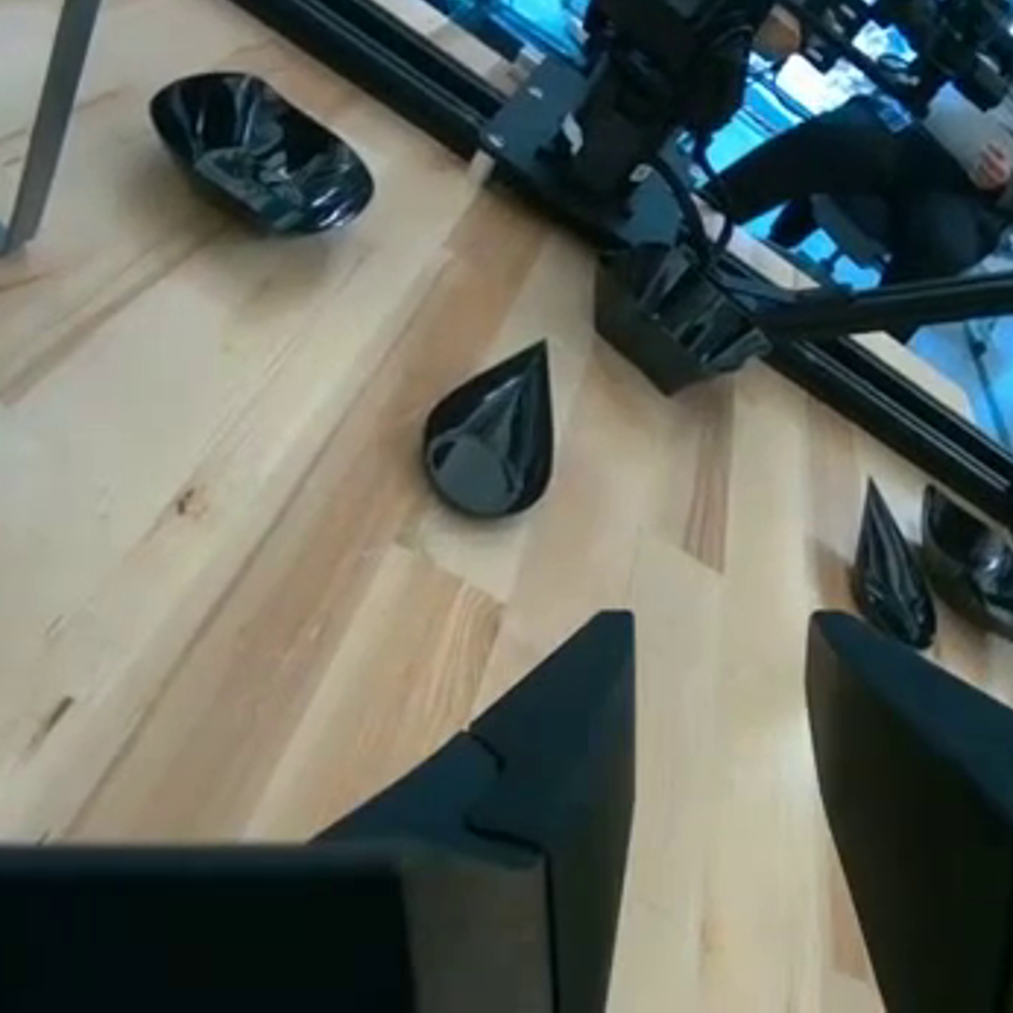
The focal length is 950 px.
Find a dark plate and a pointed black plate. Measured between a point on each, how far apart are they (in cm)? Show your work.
Dark plate: at (256, 150), depth ≈ 38.1 cm
Pointed black plate: at (490, 440), depth ≈ 35.0 cm
Gap across the image ≈ 15.5 cm
Depth gap = 38.1 - 35.0 = 3.1 cm
Straight-line distance = √(gap across the image² + depth gap²) = √(15.5² + 3.1²) = 15.8 cm
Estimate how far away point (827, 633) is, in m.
0.10
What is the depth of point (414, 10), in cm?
61.8
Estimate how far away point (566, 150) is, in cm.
54.1
